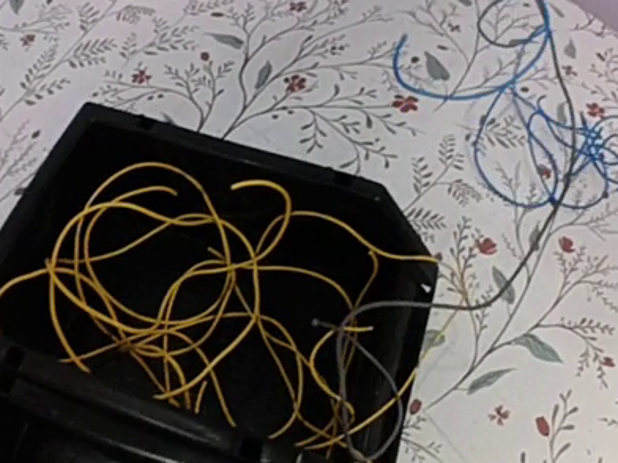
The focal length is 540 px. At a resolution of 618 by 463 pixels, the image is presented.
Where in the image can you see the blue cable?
[557,145]

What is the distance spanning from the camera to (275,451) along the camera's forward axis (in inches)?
6.25

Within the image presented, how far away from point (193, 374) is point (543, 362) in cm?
18.3

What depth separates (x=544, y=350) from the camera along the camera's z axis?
269 millimetres

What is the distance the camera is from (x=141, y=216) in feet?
0.85

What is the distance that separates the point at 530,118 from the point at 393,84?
0.10 meters

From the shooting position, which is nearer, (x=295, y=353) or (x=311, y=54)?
(x=295, y=353)

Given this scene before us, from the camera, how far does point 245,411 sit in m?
0.24

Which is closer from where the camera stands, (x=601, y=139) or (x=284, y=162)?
(x=284, y=162)

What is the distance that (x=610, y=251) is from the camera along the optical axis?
0.31 m

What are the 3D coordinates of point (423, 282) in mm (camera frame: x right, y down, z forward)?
(52, 23, 240)

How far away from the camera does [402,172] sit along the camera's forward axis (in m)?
0.32

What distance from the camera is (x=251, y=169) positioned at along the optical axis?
0.22 metres

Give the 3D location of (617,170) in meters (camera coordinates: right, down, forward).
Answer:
(0.223, -0.047, 0.346)

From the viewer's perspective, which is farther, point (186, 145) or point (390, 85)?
point (390, 85)

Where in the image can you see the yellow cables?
(178, 287)

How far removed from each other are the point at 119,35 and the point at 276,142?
0.524ft

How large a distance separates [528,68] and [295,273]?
264mm

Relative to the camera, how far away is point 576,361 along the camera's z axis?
0.27 m
